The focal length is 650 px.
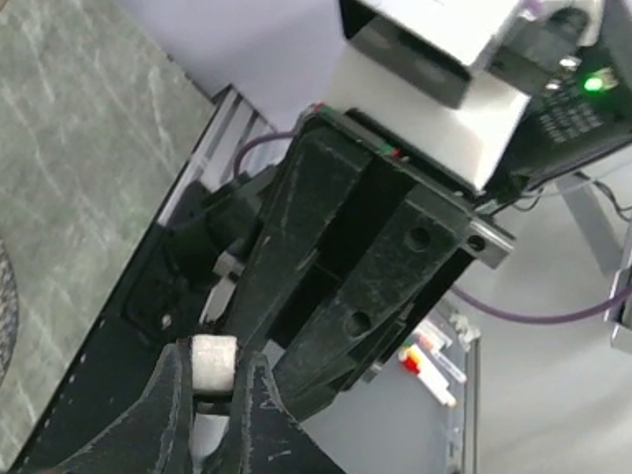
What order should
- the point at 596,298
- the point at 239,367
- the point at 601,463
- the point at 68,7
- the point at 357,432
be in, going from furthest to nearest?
the point at 601,463, the point at 596,298, the point at 357,432, the point at 68,7, the point at 239,367

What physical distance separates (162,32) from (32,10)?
0.197m

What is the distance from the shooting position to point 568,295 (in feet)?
3.342

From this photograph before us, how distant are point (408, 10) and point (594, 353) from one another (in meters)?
1.043

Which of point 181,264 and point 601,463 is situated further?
point 601,463

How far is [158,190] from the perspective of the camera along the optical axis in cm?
64.0

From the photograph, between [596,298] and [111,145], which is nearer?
[111,145]

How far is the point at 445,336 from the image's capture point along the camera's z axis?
3.162ft

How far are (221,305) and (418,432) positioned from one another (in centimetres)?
35.3

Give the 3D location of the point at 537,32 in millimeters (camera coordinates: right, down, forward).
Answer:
(54, -50, 169)

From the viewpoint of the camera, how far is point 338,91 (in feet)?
0.692

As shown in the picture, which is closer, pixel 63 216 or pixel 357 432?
pixel 63 216

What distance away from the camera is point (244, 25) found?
0.767 m

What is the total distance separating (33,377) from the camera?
1.470ft

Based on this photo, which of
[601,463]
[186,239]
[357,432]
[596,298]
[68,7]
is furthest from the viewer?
[601,463]

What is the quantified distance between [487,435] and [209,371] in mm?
1218

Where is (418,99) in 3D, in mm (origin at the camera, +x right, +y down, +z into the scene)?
(30, -41, 202)

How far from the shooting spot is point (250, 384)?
0.375ft

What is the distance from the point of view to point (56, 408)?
1.472 feet

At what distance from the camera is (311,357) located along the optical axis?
0.206 m

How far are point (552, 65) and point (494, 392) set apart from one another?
108.1 centimetres

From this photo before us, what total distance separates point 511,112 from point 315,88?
0.632 meters

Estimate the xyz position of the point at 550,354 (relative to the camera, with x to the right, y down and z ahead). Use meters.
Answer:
(0.387, 0.197, 1.098)
